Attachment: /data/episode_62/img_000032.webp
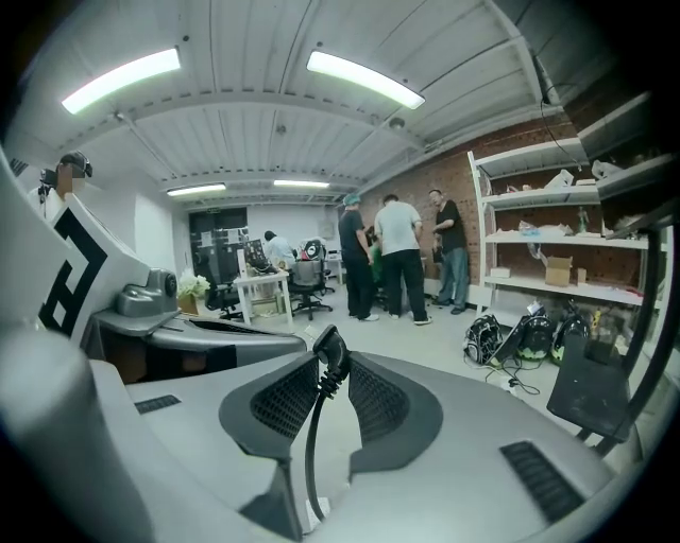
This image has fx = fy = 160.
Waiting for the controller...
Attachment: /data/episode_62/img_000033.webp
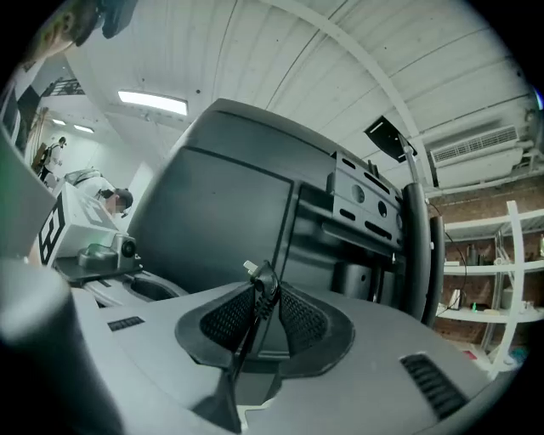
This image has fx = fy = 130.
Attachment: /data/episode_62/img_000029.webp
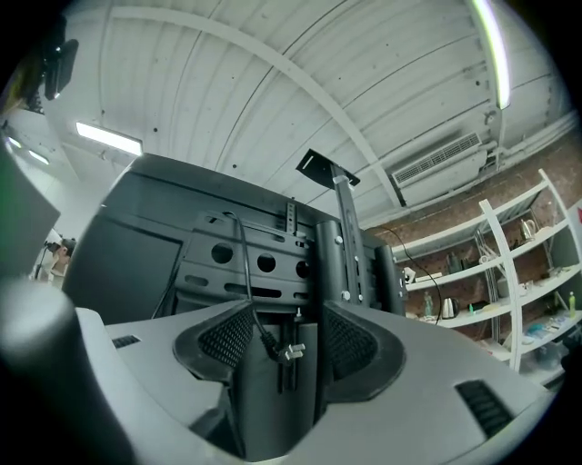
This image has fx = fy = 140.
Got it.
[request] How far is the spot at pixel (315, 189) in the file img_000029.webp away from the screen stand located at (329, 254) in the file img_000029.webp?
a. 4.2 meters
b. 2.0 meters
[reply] b
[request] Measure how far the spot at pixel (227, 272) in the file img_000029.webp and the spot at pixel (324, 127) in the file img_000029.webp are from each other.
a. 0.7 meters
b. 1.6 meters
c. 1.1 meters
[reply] b
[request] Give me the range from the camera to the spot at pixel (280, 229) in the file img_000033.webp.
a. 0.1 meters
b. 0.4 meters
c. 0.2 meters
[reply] c
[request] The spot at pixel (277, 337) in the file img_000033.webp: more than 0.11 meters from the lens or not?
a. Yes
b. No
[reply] a
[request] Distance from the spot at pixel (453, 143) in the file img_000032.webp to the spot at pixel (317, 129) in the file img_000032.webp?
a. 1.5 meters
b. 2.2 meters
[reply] b
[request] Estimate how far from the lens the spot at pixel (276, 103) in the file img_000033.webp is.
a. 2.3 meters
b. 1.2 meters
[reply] b
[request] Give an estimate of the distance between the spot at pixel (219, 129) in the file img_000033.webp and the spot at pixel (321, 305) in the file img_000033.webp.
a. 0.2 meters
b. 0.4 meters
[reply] b
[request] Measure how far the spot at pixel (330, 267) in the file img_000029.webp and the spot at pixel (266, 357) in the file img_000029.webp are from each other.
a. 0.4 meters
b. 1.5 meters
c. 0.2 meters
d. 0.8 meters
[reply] c
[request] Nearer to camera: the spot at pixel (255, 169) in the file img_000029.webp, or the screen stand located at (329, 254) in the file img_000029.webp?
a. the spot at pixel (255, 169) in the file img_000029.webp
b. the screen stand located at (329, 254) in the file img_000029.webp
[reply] b
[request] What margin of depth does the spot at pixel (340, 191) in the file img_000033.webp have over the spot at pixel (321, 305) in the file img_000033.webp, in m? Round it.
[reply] 0.1 meters.
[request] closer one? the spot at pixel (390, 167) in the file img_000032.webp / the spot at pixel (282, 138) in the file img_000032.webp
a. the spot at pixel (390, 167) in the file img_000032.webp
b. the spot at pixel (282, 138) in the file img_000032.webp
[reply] b
